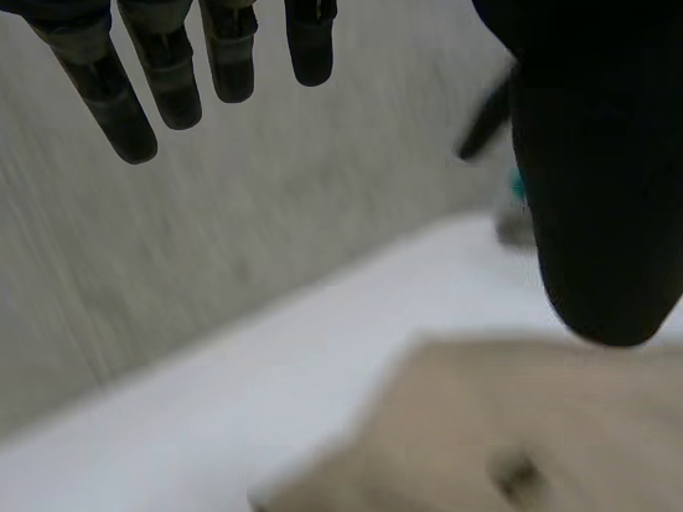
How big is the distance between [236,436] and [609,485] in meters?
0.27

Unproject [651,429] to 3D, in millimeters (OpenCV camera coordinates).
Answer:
(172, 97, 270)

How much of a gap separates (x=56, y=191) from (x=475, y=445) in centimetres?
51.3

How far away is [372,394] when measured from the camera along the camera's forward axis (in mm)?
394

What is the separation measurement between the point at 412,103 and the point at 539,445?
0.70m

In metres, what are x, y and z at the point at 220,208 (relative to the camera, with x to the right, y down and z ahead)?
(-0.166, -0.064, 0.662)

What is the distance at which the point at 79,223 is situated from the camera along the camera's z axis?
559mm

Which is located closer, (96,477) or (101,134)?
(96,477)

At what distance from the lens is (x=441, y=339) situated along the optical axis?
0.45 meters

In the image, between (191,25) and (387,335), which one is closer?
(387,335)

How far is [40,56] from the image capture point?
533 millimetres

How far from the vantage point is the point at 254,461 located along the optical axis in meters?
0.35

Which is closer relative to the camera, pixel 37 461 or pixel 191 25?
pixel 37 461

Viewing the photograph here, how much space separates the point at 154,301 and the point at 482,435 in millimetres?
452

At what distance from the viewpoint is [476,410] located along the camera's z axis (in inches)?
12.97

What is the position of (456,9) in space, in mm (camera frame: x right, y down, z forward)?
(217, -466, 935)

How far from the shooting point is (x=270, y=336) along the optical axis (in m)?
0.61

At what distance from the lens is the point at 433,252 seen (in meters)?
0.76

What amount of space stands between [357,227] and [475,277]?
263mm

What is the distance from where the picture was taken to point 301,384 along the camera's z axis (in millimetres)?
449

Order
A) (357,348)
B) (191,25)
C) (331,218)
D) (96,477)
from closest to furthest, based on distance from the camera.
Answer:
(96,477) < (357,348) < (191,25) < (331,218)

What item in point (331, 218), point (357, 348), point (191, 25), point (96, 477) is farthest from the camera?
point (331, 218)

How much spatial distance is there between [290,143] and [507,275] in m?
0.37
